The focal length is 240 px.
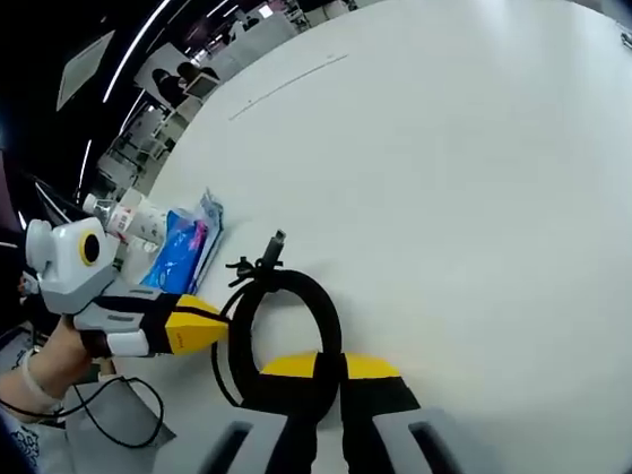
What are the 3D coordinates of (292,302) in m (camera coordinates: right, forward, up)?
(-0.017, 0.159, -0.045)

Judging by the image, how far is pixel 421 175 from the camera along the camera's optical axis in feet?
0.48

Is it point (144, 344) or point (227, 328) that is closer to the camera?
point (144, 344)

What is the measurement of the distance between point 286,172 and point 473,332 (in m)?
0.21

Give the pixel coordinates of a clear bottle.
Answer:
[126,216]

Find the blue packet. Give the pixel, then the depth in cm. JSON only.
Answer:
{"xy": [182, 250], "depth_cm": 24.2}

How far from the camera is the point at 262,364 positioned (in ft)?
0.49

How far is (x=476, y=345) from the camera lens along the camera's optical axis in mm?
88

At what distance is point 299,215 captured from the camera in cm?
19.3

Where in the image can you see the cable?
(294, 294)

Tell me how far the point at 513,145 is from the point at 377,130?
0.382ft

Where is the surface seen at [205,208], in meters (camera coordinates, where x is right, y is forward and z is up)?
(-0.134, 0.265, 0.035)

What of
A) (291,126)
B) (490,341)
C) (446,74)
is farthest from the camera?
(291,126)

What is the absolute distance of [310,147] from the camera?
23.1 centimetres

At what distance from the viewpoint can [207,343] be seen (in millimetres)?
144

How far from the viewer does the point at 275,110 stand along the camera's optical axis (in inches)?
13.17

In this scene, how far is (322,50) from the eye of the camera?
402mm

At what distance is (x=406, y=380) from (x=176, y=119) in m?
4.25

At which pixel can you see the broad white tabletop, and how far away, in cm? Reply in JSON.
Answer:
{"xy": [466, 143], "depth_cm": 13.8}

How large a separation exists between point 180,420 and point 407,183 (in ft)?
1.03

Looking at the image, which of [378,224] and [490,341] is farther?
[378,224]
